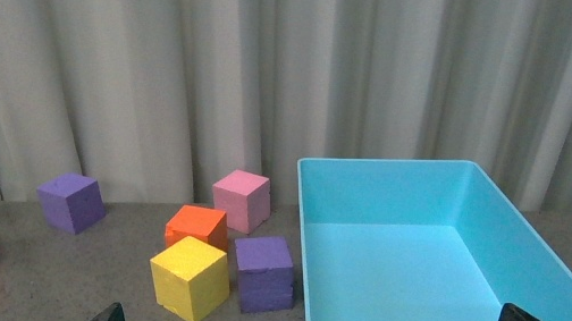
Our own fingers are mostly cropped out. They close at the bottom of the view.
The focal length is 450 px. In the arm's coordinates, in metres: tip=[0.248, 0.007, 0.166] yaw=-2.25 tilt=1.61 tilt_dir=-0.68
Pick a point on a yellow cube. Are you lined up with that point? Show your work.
Yellow cube: at (190, 271)
Going straight down, the gripper lands: below the image
Error right in the image ≈ -0.092 m
Error up in the image ≈ 0.307 m
Image right, in the arm's axes = (cos(yaw), sin(yaw)) = (cos(-2.25), sin(-2.25)) = (-0.628, -0.778)
Image up, in the arm's axes = (-sin(yaw), cos(yaw)) = (0.778, -0.628)
Move = error right × image right + error up × image up = -0.092 × (-0.628, -0.778) + 0.307 × (0.778, -0.628) = (0.297, -0.121) m
New position = tip + move = (0.248, 0.007) + (0.297, -0.121) = (0.545, -0.114) m
Distance to move = √(0.297² + (-0.121)²) = 0.321 m
Lined up (within 0.02 m)? 0.321 ≥ 0.02, so no
